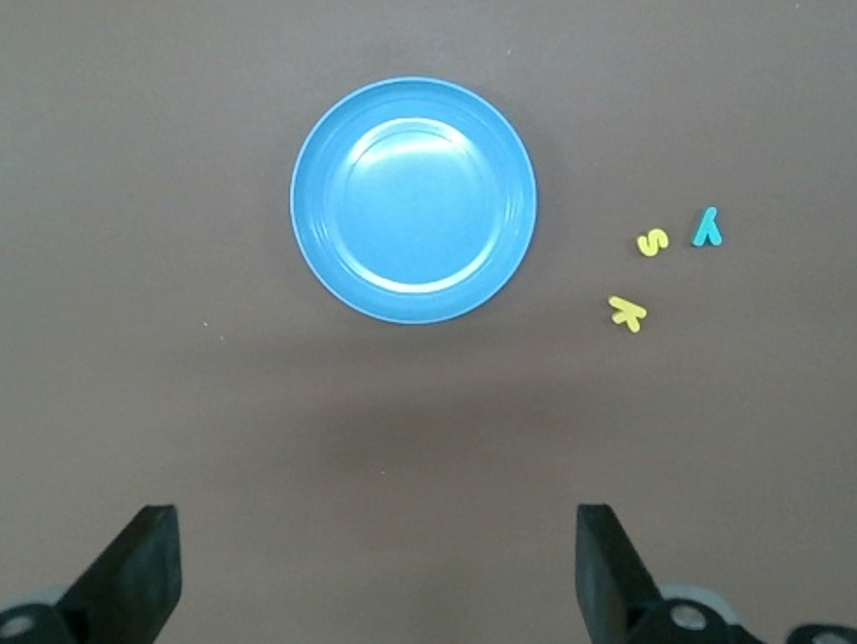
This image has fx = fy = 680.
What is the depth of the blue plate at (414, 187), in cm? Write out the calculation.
Actual span ≈ 19.7 cm
Opposite edges: (291, 201), (536, 201)
Span in the image = 536 - 291 = 245 px
Distance = focal length · actual span / span in the image = 680 · 19.7 / 245 = 54.7 cm
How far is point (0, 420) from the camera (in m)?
0.593
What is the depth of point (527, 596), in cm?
60.8
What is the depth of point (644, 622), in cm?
10.7
